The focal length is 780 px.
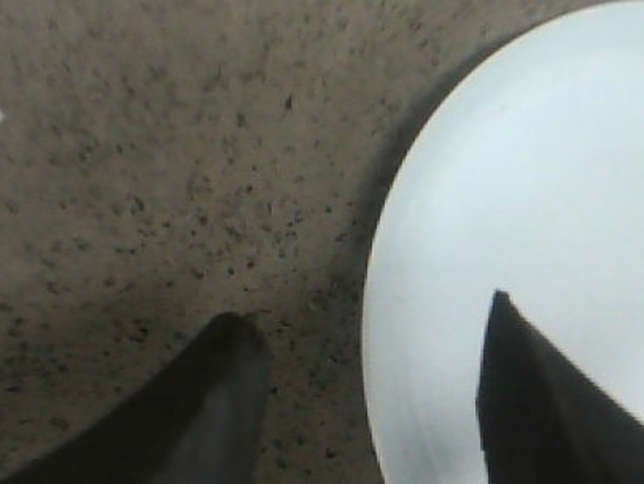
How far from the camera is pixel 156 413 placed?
0.304 feet

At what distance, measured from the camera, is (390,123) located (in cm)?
20.6

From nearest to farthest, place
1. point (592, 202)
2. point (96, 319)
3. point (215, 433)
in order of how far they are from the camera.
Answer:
point (215, 433) → point (96, 319) → point (592, 202)

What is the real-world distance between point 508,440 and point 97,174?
0.398 feet

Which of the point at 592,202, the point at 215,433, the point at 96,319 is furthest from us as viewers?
the point at 592,202

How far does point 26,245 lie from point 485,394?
114 millimetres

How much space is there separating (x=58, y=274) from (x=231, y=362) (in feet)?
0.307

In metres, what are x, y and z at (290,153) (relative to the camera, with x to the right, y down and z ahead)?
(-0.008, -0.023, 0.201)

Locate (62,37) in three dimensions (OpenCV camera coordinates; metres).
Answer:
(-0.064, -0.051, 0.197)

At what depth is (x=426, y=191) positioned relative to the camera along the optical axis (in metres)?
0.189

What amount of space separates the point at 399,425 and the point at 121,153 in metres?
0.093

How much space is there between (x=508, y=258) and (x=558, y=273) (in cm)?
1.5

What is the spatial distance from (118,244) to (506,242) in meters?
0.097

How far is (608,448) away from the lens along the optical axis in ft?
0.276

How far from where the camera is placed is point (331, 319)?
0.195 meters

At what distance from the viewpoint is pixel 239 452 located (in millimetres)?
112

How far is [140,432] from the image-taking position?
88mm

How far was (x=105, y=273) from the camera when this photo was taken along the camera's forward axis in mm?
189

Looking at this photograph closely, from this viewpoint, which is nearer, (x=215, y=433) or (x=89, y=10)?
(x=215, y=433)

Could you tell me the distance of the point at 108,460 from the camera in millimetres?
82

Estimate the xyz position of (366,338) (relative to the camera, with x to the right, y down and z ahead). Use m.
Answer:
(0.010, 0.021, 0.174)

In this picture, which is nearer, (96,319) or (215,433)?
(215,433)
